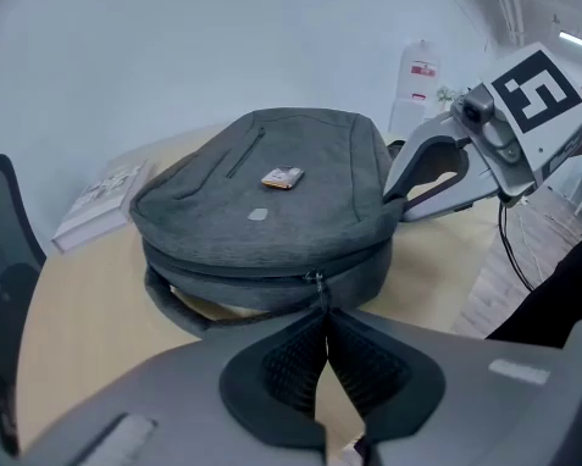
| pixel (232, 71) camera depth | 63.4 cm |
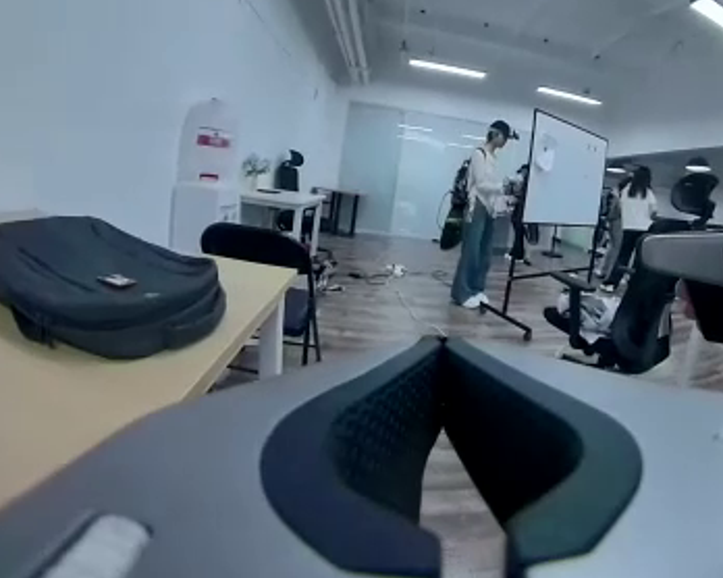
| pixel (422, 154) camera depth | 425.9 cm |
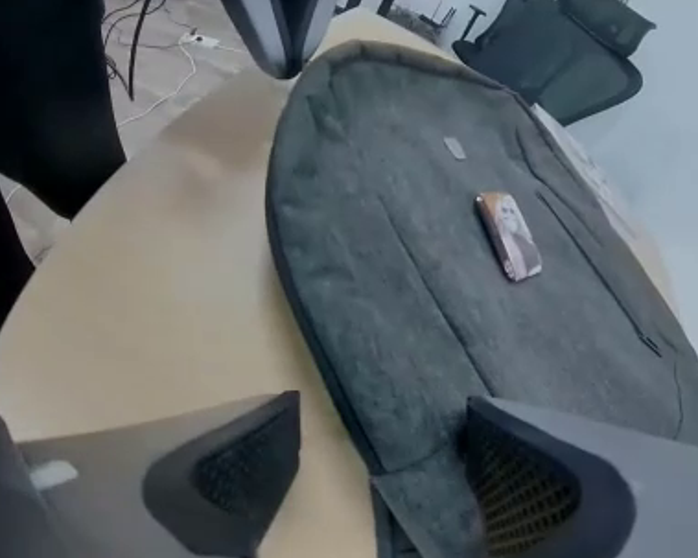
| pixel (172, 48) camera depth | 118.2 cm |
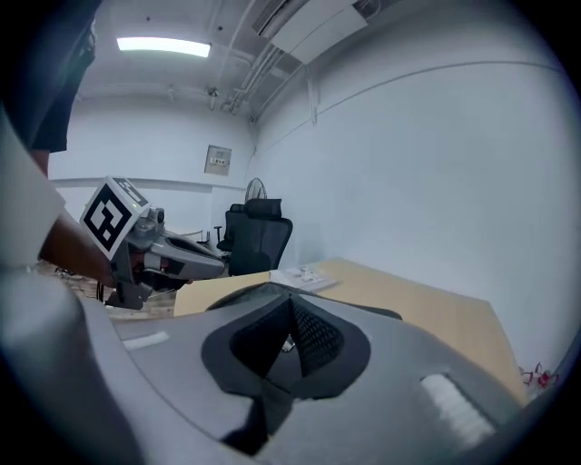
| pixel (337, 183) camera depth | 100.9 cm |
